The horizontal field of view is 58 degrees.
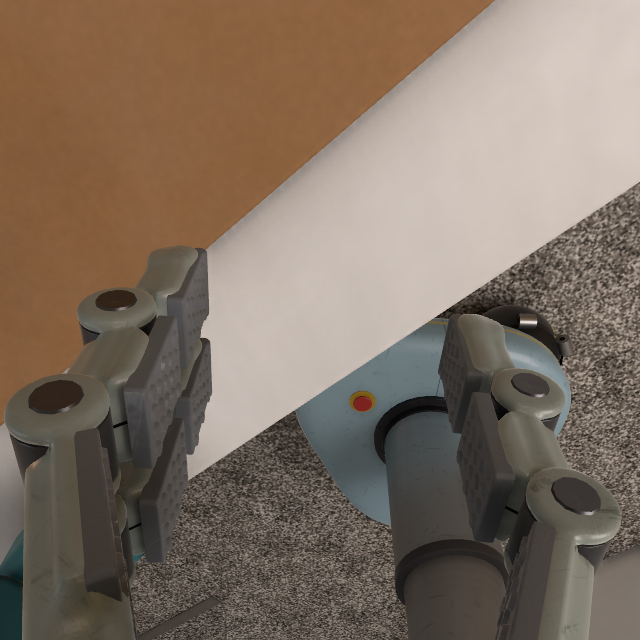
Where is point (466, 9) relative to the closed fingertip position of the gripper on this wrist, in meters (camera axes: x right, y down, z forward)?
(0.067, -0.153, 0.127)

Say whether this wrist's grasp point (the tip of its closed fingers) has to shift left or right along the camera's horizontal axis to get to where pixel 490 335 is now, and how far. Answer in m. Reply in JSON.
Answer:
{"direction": "right", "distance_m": 0.039}

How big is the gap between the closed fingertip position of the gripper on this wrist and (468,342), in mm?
35

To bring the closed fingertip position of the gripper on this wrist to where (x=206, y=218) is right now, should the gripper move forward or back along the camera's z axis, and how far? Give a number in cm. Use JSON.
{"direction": "forward", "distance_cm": 18.6}

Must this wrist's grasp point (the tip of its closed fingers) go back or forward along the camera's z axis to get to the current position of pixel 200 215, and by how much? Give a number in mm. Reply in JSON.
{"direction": "forward", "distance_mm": 185}

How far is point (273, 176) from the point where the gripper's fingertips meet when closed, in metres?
0.194

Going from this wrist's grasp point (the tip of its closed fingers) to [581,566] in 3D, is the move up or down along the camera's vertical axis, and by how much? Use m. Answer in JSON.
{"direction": "down", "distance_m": 0.031}

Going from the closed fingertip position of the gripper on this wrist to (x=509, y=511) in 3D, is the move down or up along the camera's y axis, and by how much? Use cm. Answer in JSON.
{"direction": "down", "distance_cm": 2.7}

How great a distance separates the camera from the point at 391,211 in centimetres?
35.1

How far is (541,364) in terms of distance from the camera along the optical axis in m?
0.990

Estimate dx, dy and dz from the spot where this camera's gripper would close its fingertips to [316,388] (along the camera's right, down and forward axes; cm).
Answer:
(-0.4, 4.3, 27.8)

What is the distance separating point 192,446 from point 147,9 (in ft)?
0.760

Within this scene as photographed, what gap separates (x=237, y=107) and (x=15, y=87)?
114mm

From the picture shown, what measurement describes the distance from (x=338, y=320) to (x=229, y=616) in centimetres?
175.3

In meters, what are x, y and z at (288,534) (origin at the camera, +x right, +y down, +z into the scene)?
(-0.088, 0.602, 1.627)

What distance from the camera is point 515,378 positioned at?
0.122 meters

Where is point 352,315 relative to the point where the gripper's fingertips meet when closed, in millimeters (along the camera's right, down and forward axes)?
(20, -10, 245)

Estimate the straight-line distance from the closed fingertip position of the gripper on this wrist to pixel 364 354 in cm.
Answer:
26.3

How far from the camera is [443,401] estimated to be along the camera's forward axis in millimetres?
1025

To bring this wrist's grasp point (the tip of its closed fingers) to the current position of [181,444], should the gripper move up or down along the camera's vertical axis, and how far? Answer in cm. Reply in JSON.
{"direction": "down", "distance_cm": 1.9}
